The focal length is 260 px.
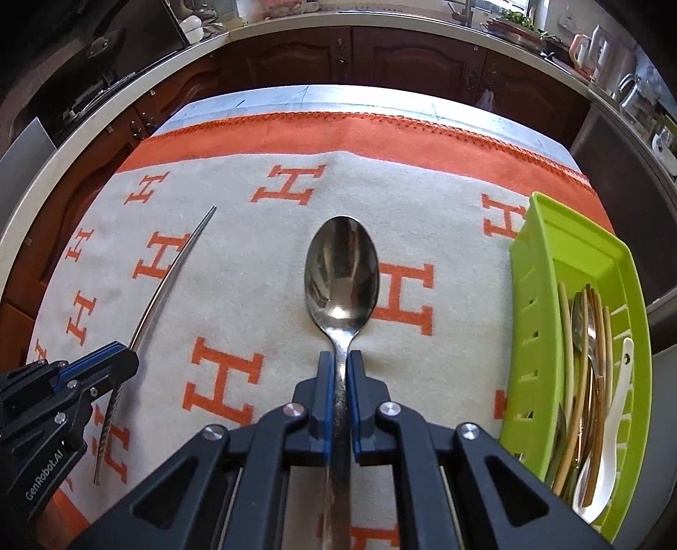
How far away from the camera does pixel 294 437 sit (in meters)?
0.07

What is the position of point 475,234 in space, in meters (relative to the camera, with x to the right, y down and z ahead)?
(0.095, -0.040, 0.160)

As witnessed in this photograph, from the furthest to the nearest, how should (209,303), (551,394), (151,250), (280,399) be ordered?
(151,250)
(209,303)
(280,399)
(551,394)

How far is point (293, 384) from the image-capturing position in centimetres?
12.3

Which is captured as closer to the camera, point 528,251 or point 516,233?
point 528,251

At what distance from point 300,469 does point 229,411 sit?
4.7cm

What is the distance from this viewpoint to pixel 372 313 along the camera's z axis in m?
0.14

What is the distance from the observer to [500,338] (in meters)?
0.13

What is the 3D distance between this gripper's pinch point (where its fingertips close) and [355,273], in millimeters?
46

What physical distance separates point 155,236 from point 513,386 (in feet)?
0.90

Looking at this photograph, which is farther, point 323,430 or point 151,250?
point 151,250

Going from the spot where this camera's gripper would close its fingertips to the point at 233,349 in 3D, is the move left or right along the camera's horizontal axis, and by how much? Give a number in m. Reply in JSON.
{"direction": "left", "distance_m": 0.059}

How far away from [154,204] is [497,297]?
0.29 m

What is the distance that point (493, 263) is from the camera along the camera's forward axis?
5.89 inches

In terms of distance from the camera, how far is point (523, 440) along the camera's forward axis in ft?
0.27

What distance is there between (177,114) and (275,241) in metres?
0.39

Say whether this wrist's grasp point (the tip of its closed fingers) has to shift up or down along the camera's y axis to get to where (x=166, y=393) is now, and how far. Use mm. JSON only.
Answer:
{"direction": "down", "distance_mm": 24}

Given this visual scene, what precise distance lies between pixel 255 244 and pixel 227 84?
0.72 metres

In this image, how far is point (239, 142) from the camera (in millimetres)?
219

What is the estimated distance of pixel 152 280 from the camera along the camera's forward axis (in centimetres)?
15.3

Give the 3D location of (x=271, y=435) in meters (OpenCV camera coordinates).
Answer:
(-0.020, 0.043, 0.067)

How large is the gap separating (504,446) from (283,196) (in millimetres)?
212

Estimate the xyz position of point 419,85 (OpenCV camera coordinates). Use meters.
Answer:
(0.223, -0.573, 0.523)

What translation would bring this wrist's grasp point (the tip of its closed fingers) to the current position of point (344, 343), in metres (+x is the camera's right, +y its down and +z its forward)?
(0.001, -0.010, 0.000)

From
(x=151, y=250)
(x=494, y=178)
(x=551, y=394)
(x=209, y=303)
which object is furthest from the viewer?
(x=494, y=178)

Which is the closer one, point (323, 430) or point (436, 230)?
point (323, 430)

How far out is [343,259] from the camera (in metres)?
0.13
